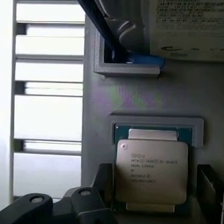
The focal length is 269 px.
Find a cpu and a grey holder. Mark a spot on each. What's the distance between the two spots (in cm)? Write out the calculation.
Cpu: at (152, 167), depth ≈ 15.3 cm
Grey holder: at (196, 123), depth ≈ 15.5 cm
Gap in the image plane ≈ 3.6 cm
Depth gap = 15.5 − 15.3 = 0.2 cm
Distance = √(gap in the image plane² + depth gap²) = √(3.6² + 0.2²) = 3.6 cm
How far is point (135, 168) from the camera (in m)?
0.153
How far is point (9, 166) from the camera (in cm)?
18.1
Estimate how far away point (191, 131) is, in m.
0.156
